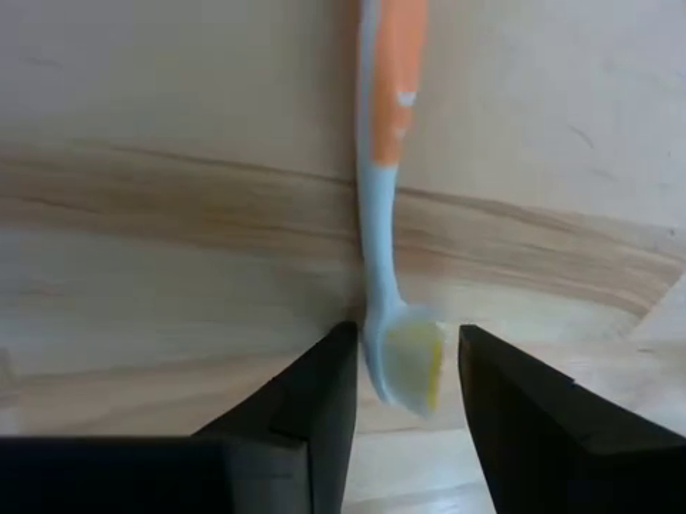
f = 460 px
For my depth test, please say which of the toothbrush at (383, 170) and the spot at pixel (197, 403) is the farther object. The spot at pixel (197, 403).
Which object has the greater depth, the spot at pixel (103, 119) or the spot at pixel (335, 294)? The spot at pixel (335, 294).
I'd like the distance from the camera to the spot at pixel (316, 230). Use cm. 8.8 cm.
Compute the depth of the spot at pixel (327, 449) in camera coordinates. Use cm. 7.1 cm.
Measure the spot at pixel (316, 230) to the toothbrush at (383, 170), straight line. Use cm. 1.8 cm.
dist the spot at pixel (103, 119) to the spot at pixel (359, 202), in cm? 4.2 cm.
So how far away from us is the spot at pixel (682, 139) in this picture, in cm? 9.6 cm.
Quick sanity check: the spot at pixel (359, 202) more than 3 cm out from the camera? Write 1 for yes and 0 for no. 1
